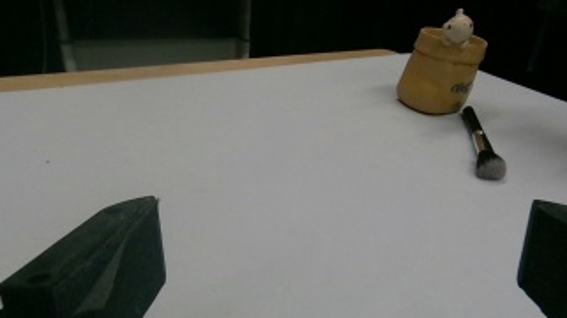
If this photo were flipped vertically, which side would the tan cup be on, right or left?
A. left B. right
B.
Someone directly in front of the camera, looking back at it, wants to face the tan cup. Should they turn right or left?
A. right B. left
B.
